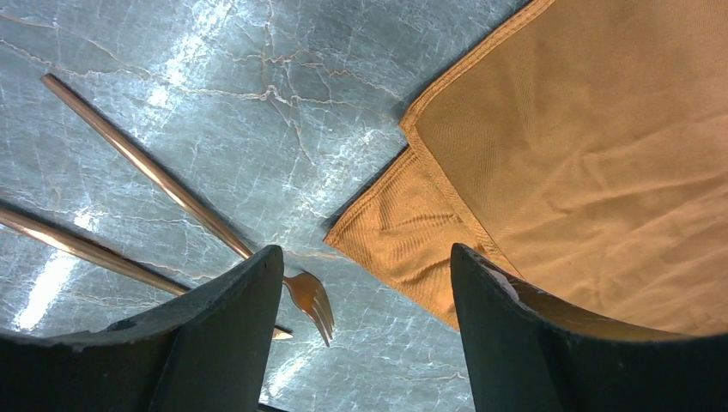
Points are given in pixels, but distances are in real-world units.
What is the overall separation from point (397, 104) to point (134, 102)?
128 millimetres

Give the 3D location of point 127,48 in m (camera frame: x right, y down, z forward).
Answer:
(-0.107, -0.070, 0.162)

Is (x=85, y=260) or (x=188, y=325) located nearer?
(x=188, y=325)

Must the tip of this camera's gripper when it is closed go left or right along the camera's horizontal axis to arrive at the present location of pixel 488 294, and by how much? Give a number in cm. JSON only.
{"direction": "right", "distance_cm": 3.4}

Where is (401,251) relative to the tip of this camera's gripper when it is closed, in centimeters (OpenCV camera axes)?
(2.3, 1.1, 9.9)

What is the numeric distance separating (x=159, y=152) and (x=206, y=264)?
75 mm

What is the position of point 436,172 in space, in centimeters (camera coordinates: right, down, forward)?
(4.0, -2.1, 22.1)

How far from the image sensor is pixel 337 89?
18.8 centimetres

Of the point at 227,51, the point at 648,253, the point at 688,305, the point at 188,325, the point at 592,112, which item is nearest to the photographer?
the point at 188,325

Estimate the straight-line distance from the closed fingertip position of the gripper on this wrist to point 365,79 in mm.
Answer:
92

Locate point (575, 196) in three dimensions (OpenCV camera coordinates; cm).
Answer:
(14.1, -0.8, 25.2)

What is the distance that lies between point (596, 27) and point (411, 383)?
0.298m

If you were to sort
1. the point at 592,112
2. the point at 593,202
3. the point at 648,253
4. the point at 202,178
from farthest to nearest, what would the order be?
the point at 648,253 → the point at 593,202 → the point at 592,112 → the point at 202,178

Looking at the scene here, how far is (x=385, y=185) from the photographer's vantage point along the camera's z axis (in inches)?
8.64

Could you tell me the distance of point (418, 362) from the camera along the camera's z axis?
0.316m

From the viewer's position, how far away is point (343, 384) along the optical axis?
1.027 feet

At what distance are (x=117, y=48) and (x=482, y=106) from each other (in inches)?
7.08

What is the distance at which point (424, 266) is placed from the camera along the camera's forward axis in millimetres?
259

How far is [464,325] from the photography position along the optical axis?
0.414ft

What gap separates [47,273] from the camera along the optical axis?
21.1 centimetres

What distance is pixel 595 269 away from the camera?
0.970 ft

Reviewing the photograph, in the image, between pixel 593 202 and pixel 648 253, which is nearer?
pixel 593 202

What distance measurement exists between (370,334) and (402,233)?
9.5 centimetres

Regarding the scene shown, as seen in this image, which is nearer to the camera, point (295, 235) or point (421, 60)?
point (421, 60)

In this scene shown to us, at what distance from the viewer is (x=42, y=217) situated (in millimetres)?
193

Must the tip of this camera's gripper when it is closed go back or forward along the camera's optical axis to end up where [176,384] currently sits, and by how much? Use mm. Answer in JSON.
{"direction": "back", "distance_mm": 82}

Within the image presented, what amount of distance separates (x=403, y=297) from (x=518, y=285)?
0.177 metres
